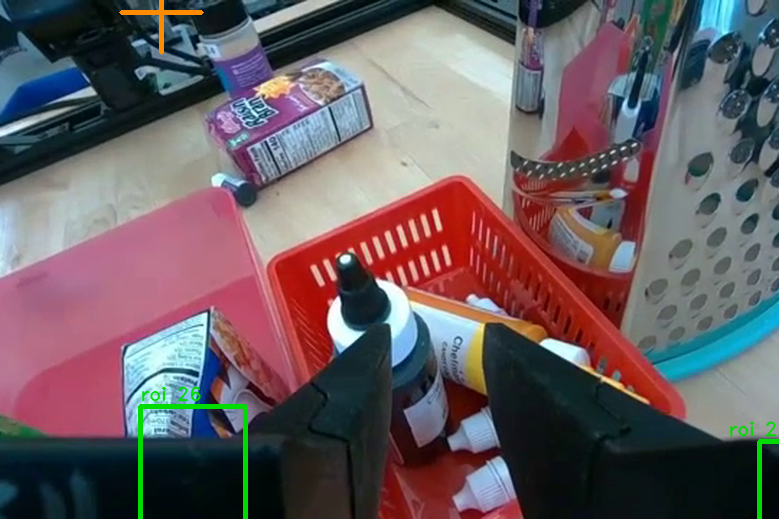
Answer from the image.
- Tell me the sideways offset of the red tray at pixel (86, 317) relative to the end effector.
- 7.6 inches left
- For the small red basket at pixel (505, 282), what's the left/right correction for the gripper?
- 1.8 inches right
